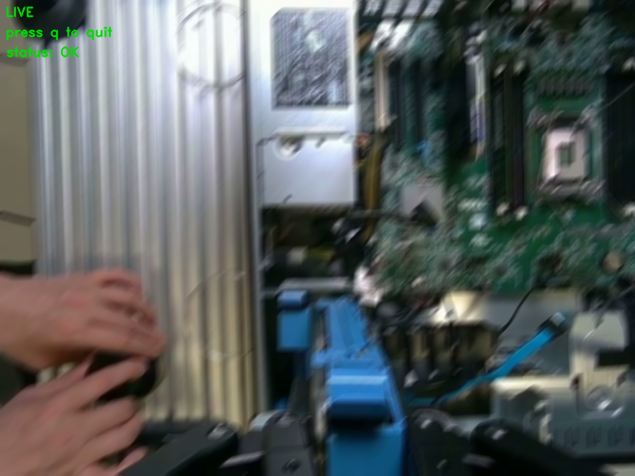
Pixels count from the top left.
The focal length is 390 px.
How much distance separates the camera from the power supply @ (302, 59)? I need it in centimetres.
25.6 centimeters.

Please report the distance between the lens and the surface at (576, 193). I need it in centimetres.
40.7 centimeters.

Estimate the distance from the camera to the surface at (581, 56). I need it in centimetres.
41.1 centimeters.

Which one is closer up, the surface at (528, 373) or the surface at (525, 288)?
The surface at (528, 373).

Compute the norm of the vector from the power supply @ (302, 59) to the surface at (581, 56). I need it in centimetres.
33.9 centimeters.

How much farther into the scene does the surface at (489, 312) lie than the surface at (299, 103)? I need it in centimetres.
17.0 centimeters.

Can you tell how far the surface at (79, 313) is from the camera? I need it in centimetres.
34.4 centimeters.

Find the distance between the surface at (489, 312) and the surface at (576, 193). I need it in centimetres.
15.4 centimeters.

